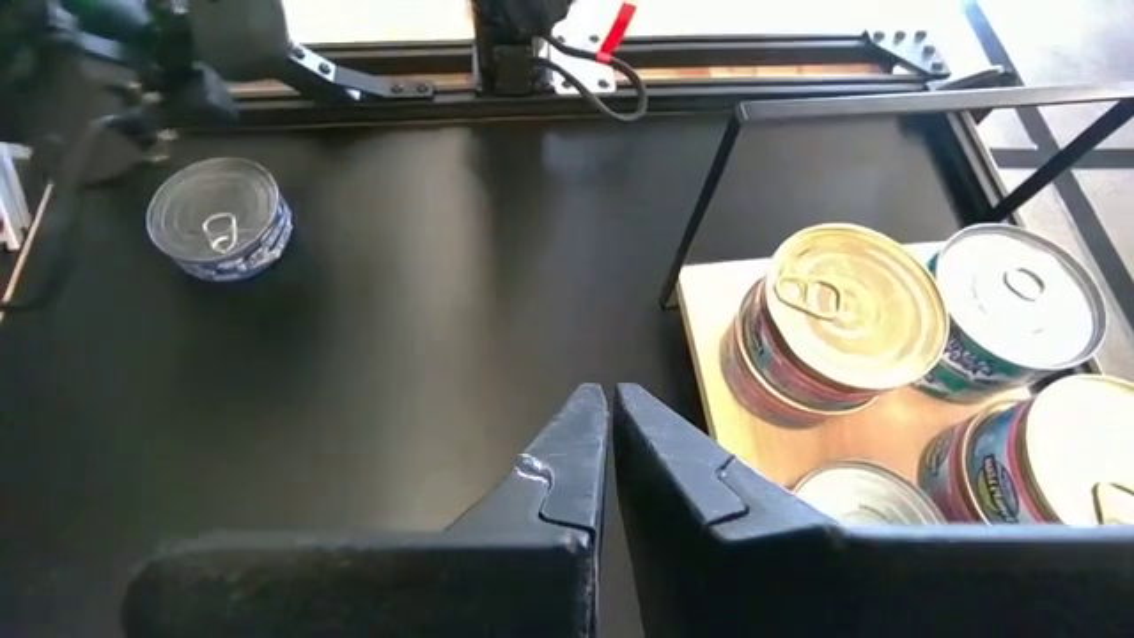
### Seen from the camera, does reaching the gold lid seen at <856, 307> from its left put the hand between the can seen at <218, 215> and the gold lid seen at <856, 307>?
yes

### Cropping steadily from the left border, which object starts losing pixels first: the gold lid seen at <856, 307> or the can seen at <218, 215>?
the can

